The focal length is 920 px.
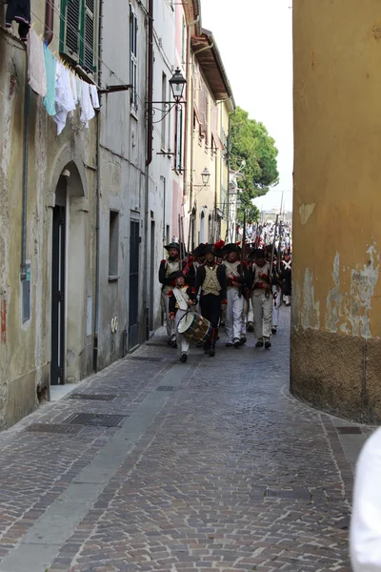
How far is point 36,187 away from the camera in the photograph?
957 cm

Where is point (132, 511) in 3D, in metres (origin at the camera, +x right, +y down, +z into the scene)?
(-0.37, 1.46, 5.93)

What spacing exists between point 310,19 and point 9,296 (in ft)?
14.8

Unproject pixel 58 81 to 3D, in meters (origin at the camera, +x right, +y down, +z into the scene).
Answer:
(-1.33, -2.07, 9.26)

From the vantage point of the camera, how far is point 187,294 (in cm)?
1509

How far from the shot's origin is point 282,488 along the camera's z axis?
6.57 m

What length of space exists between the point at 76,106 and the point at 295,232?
2.96m

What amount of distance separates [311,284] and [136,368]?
14.4 ft

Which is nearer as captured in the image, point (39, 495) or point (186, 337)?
point (39, 495)

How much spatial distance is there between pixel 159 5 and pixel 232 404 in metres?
12.1

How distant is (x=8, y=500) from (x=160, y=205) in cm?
1521

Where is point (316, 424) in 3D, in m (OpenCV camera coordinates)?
(1.27, 1.39, 9.18)

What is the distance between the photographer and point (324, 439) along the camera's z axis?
8398 mm

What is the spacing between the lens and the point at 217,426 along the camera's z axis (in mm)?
9070

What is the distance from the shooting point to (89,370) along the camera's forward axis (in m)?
12.5

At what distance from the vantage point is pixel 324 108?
977cm

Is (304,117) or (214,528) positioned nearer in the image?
(214,528)

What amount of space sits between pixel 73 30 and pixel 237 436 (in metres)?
5.58

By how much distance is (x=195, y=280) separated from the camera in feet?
52.9

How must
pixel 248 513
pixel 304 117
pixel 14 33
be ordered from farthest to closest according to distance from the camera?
pixel 304 117, pixel 14 33, pixel 248 513

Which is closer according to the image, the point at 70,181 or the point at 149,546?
the point at 149,546

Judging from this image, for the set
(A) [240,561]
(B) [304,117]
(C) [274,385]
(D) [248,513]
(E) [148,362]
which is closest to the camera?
(A) [240,561]

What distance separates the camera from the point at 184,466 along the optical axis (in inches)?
284
